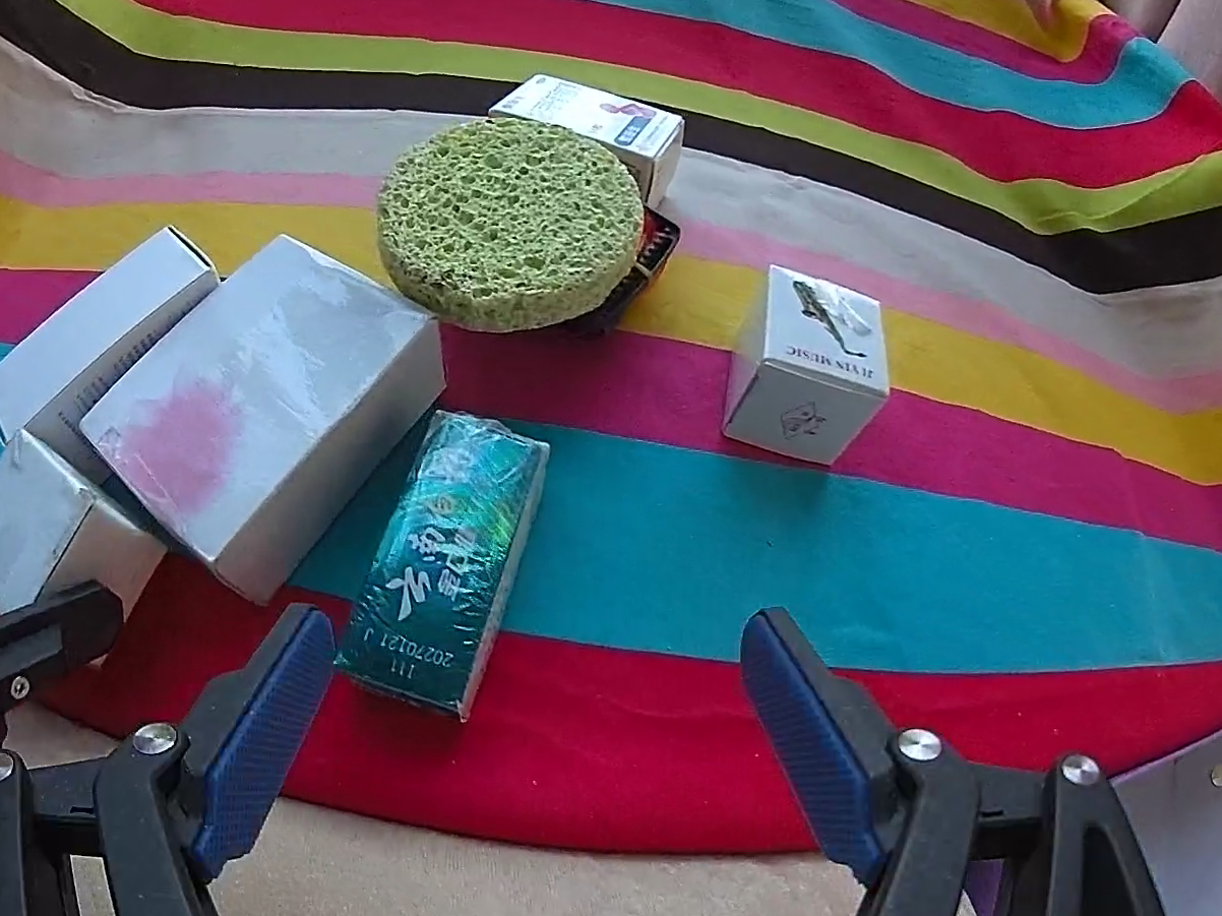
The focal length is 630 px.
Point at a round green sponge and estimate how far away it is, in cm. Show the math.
Position in the image: (507, 224)
Opposite edges: (378, 225), (642, 225)
Apparent size = 642 − 378 = 264 px
Physical size ≈ 7.4 cm
Distance from the camera = focal length × physical size ÷ apparent size = 630 × 7.4 ÷ 264 = 17.7 cm
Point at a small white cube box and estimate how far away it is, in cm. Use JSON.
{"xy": [39, 531], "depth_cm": 11.2}
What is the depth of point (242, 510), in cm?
13.2
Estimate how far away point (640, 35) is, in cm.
32.8
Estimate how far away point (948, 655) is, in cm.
15.7
